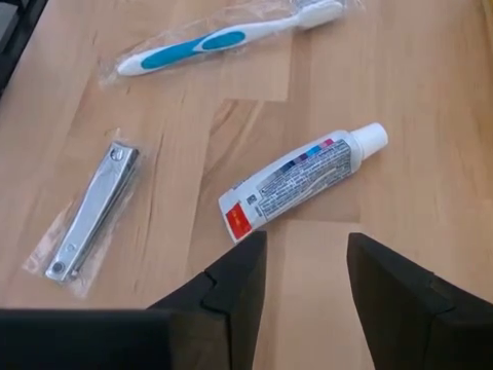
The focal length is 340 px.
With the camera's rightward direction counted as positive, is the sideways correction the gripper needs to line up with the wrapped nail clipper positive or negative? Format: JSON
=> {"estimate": "negative"}
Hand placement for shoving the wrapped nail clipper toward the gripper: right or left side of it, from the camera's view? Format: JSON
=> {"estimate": "left"}
